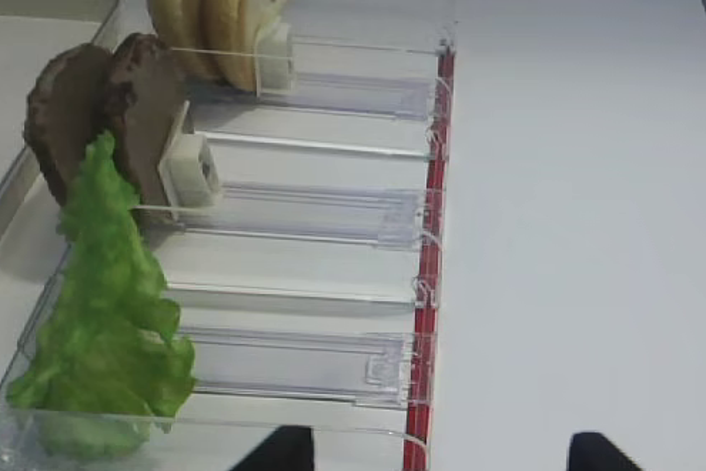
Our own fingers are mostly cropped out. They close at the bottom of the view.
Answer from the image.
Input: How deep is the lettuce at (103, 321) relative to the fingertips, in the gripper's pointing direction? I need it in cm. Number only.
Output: 14.4
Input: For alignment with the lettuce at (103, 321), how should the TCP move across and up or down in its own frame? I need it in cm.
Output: 13.1 left, 3.0 down
